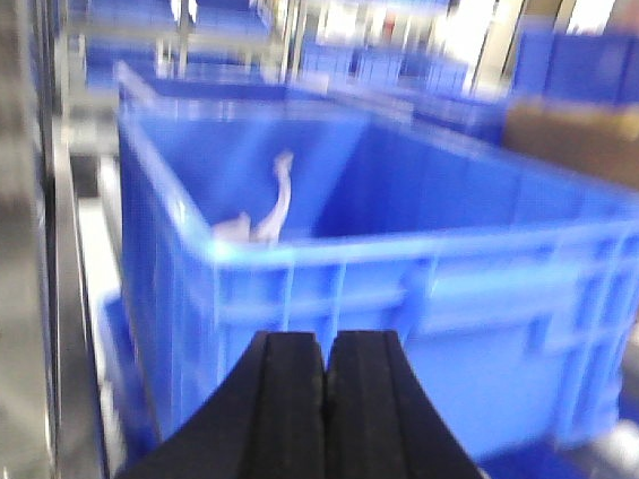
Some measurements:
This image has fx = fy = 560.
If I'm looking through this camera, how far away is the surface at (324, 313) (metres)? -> 0.282m
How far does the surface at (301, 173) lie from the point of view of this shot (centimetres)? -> 69.9cm
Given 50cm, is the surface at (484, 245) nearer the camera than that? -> Yes
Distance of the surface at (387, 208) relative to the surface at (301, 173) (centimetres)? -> 11.8cm
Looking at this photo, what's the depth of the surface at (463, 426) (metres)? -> 0.370m
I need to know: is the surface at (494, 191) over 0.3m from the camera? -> Yes
